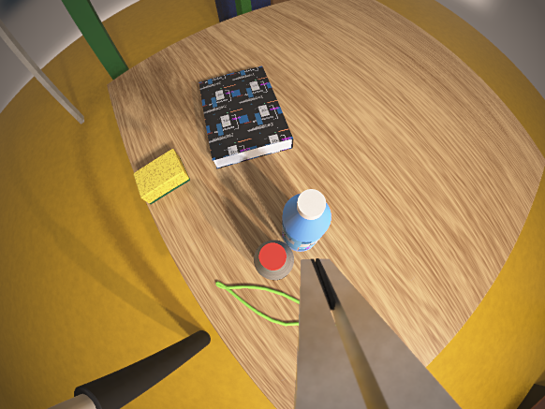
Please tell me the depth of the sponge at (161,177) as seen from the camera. 40.3 cm.
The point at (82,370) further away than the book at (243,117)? Yep.
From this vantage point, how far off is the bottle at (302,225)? 26.8 cm.
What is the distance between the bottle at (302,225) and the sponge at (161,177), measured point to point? 28.1 cm.
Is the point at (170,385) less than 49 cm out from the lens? Nope.
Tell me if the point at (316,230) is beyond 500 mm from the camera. Nope.
